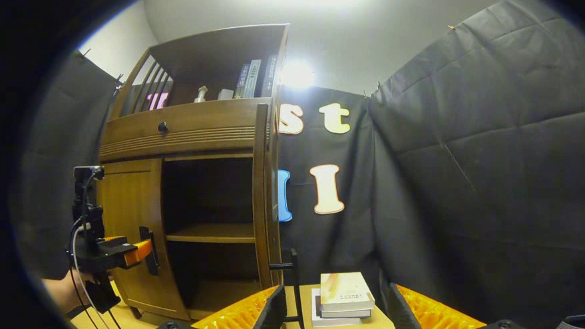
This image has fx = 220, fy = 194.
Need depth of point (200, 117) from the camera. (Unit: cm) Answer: The camera is 51.0 cm from point (200, 117).
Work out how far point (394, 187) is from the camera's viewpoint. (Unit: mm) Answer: It's about 1006 mm away.
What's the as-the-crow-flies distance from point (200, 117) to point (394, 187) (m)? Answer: 0.950 m
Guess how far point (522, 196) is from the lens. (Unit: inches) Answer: It's 12.0 in away.
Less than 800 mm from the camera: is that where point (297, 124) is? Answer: no
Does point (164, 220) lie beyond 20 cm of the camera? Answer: yes
